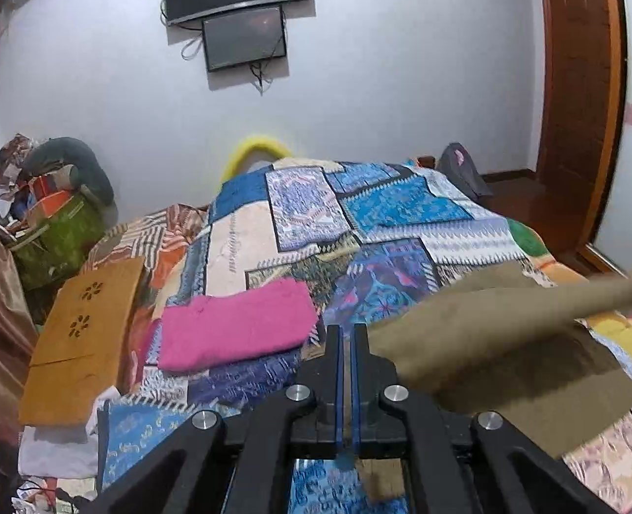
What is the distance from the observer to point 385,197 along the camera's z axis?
70.1cm

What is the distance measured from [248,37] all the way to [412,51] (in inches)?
36.00

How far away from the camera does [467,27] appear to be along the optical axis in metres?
1.301

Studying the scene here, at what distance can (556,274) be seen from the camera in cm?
43.6

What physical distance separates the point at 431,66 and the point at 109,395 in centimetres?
200.0

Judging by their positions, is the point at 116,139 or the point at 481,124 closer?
the point at 116,139

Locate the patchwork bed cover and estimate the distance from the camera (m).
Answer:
(395, 217), 0.568 m

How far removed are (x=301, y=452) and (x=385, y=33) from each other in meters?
1.804

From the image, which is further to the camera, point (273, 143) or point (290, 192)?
point (273, 143)

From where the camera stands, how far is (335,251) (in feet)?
1.960

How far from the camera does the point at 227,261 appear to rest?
0.632 meters

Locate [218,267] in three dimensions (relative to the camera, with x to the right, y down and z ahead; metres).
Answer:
(-0.208, 0.022, 0.622)

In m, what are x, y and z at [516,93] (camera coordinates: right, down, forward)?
(1.440, -1.222, 1.612)

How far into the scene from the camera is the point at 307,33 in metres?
1.230

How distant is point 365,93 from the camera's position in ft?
4.850

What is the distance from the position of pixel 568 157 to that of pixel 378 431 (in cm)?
246.1

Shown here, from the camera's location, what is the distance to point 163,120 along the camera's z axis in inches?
51.30

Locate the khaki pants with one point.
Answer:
(508,354)

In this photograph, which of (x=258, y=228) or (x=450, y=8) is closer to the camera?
(x=258, y=228)

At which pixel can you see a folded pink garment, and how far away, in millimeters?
(239, 329), 435 millimeters

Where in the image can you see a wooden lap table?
[82,334]
